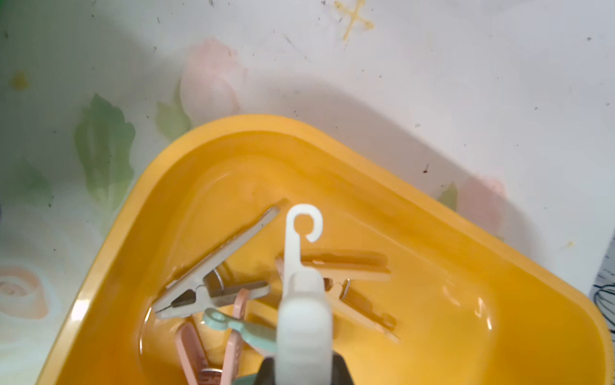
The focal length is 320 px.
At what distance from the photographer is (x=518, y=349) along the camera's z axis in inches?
7.82

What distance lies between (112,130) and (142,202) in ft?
0.25

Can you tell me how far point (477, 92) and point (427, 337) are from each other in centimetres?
15.6

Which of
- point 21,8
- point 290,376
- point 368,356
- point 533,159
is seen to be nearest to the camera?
point 290,376

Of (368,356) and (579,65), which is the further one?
(579,65)

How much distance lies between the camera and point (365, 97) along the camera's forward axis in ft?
0.64

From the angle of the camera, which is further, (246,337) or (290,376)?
(246,337)

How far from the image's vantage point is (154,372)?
0.550 ft

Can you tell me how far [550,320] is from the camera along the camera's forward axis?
0.17m

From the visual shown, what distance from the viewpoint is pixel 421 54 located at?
202mm

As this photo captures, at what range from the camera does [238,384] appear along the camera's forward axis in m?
0.16

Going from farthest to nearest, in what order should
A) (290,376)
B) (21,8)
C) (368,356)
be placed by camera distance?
(368,356)
(21,8)
(290,376)

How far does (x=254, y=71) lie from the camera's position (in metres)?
0.18

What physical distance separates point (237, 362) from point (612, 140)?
0.31 m

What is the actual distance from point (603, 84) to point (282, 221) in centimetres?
25.8

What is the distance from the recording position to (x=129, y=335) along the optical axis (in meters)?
0.16

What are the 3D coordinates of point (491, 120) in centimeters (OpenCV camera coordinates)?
(12.6, -4.6, 21.8)

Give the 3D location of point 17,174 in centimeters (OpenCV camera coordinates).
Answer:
(-14.2, -0.9, 15.1)

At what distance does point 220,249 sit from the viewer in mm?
169

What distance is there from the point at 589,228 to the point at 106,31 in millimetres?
344

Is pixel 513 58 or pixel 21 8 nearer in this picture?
pixel 21 8

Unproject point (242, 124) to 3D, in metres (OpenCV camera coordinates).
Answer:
(-0.024, -0.023, 0.114)

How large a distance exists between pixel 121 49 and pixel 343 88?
0.399ft
